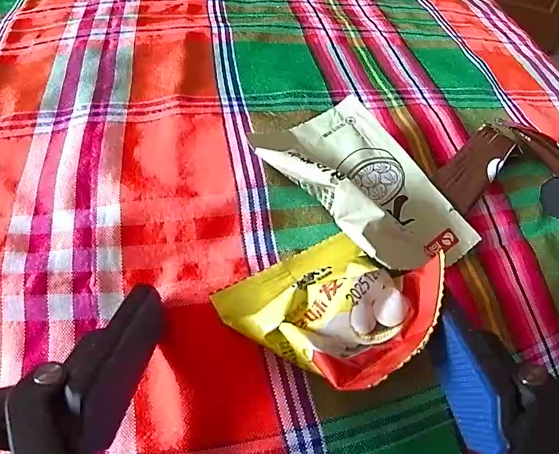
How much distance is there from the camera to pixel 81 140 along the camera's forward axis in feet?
0.486

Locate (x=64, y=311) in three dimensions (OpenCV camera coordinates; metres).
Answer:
(-0.065, 0.027, 0.112)

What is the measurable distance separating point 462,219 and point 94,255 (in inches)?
5.12

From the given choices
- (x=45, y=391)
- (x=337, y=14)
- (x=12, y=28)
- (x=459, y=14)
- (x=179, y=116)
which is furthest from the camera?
(x=459, y=14)

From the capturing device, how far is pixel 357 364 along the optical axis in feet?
0.338

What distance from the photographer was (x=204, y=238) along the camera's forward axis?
0.442 ft

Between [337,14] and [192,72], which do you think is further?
[337,14]

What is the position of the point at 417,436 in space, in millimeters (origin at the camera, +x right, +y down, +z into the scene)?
(40, 64, 108)

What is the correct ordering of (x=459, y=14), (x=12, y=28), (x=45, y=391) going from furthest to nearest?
(x=459, y=14), (x=12, y=28), (x=45, y=391)

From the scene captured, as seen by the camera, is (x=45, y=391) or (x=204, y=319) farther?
(x=204, y=319)

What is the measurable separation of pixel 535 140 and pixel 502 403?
15.4cm

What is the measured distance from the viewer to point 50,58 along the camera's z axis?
0.173m

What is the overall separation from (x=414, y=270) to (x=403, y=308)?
0.016m

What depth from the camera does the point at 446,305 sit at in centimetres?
10.6

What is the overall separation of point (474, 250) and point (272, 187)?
0.082 meters

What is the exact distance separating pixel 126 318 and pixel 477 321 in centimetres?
11.4

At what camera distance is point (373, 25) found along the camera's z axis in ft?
0.757

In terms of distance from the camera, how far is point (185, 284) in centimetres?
12.5

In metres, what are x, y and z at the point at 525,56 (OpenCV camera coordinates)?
(0.181, -0.121, 0.246)

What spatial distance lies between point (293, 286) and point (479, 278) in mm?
77

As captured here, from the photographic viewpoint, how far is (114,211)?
0.438 feet

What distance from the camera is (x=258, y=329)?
112 millimetres

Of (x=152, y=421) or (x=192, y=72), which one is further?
(x=192, y=72)
